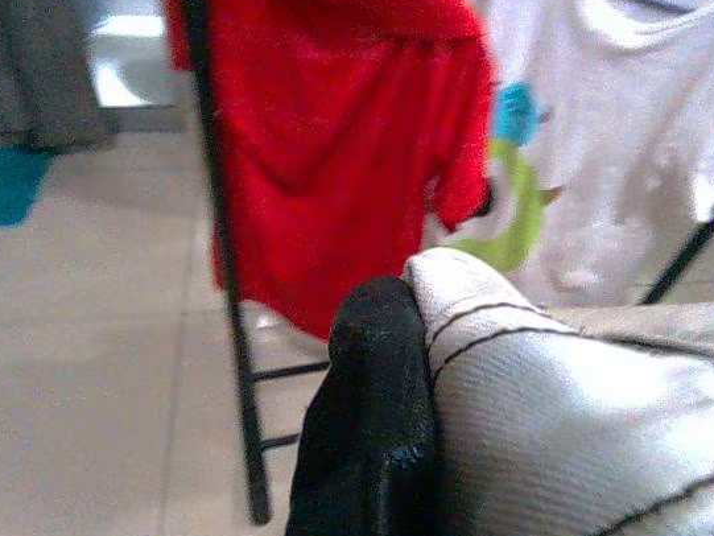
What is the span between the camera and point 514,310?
69 mm

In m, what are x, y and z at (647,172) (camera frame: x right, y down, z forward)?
(0.376, -0.124, 0.678)

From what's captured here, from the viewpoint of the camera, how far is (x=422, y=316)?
0.079 meters

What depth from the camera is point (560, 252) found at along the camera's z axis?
82.0 cm

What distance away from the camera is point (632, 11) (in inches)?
23.14

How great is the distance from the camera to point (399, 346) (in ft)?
0.227

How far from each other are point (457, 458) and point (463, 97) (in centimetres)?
47.9

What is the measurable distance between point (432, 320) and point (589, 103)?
692mm

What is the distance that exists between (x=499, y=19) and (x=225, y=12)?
0.332 metres

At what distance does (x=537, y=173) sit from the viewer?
0.758 metres

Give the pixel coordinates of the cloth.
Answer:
(582, 444)

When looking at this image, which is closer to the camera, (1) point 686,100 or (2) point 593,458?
(2) point 593,458

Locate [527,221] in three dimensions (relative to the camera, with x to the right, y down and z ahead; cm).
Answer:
(25.9, -7.0, 80.7)

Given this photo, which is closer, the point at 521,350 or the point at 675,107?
the point at 521,350

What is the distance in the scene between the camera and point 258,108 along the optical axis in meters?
0.632

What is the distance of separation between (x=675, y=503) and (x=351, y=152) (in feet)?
1.882

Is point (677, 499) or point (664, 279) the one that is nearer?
point (677, 499)

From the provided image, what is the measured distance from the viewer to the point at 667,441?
6.9 cm
